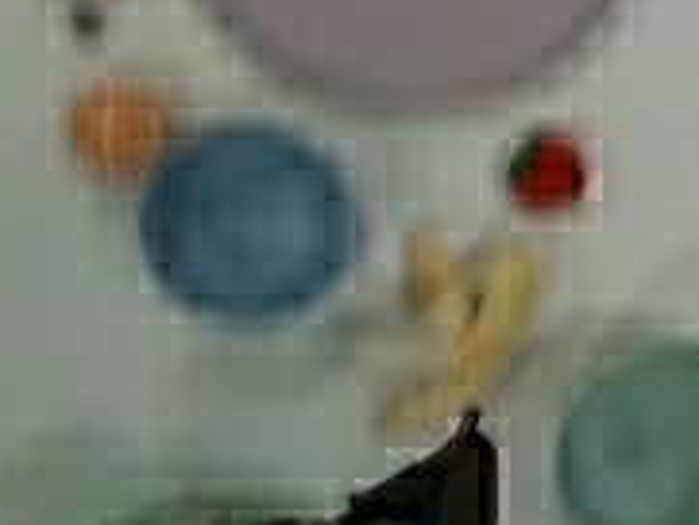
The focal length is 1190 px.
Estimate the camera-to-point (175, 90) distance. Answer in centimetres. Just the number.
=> 64.4
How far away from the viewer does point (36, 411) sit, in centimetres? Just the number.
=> 65.9
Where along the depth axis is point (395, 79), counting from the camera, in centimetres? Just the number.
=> 62.5
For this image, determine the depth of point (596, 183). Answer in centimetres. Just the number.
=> 61.6
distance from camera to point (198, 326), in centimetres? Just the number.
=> 64.8
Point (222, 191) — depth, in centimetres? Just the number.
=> 63.5
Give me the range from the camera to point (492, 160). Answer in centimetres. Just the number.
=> 62.5
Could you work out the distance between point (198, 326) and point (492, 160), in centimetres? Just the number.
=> 17.7
